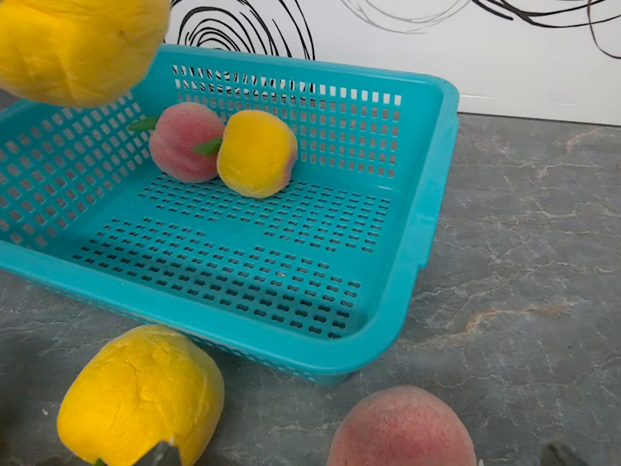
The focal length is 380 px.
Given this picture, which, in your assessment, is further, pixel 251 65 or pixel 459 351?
pixel 251 65

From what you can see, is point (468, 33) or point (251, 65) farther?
point (468, 33)

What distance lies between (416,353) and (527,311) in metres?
0.093

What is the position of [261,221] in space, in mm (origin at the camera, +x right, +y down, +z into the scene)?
(-43, -11, 365)

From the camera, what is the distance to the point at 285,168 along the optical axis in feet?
1.159

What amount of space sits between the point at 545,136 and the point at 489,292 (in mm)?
242

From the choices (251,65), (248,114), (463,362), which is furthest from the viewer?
(251,65)

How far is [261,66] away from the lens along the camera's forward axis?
0.371 meters

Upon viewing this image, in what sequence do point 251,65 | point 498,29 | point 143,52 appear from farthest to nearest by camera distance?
point 498,29 > point 251,65 > point 143,52

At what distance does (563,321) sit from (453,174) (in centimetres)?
17.8

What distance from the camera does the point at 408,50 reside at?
0.481 m

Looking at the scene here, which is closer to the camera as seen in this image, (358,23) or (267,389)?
(267,389)

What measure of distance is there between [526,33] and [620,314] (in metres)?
0.332

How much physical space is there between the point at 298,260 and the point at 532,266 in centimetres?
19.9

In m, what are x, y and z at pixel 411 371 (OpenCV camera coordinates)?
(0.070, 0.088, 0.255)

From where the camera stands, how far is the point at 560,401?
22.7 centimetres

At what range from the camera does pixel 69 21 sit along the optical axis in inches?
5.15

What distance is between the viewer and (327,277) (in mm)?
312

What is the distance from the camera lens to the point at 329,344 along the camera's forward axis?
160 millimetres

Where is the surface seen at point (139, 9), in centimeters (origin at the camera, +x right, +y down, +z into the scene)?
(-6.0, -7.5, 14.0)

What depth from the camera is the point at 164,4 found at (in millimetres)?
149

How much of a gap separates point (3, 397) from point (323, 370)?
0.253 meters

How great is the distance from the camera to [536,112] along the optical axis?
0.469 meters
